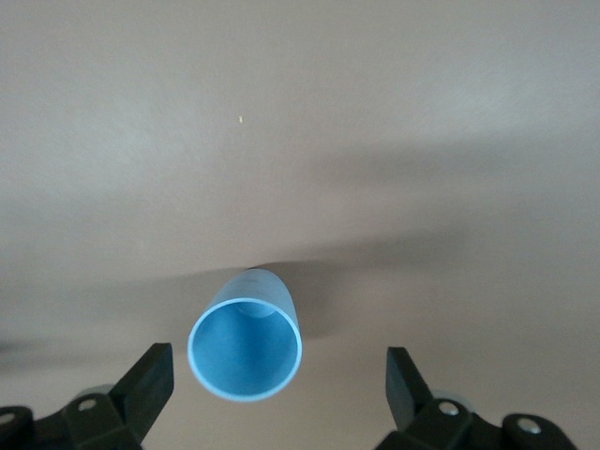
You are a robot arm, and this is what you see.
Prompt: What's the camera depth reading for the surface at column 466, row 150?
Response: About 33.0 cm

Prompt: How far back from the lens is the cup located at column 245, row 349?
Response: About 31.1 cm

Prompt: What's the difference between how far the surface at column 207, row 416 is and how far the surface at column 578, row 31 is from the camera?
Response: About 6.4 cm

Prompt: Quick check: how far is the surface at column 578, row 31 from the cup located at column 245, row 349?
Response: About 39.7 cm

